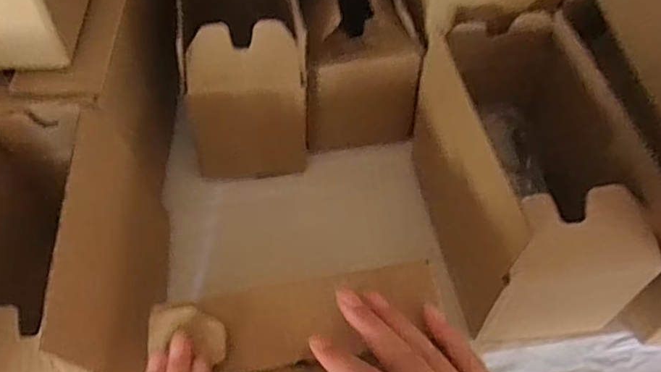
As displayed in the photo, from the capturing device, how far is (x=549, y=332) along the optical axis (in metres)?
0.43

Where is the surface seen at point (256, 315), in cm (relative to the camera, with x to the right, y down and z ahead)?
(-4.4, 7.6, 33.0)

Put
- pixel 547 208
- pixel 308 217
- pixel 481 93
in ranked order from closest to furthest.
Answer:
1. pixel 547 208
2. pixel 481 93
3. pixel 308 217

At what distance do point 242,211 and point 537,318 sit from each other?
253 millimetres

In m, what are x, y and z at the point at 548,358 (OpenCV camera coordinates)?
(0.159, 0.128, 0.442)

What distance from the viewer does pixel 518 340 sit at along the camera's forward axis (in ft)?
1.44

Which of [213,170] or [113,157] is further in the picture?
[213,170]

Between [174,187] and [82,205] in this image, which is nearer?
[82,205]

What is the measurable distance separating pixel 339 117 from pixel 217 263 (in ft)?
0.55

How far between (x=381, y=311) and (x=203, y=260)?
0.705 ft

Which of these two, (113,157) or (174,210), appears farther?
(174,210)

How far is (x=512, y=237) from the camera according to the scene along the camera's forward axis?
331 mm

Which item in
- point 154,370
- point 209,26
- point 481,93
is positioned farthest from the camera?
point 481,93

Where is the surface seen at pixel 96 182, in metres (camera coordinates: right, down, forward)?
(-0.154, -0.002, 0.357)

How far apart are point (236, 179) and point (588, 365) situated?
317 millimetres

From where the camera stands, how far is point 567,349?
1.458 ft

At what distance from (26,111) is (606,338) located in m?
0.45

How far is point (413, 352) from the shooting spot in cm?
30.4

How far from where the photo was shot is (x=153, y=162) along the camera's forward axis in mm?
490

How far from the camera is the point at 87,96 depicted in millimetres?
370

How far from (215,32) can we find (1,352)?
10.36 inches

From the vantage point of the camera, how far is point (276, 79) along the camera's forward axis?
44.1 centimetres

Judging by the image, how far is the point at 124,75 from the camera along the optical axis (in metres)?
0.43
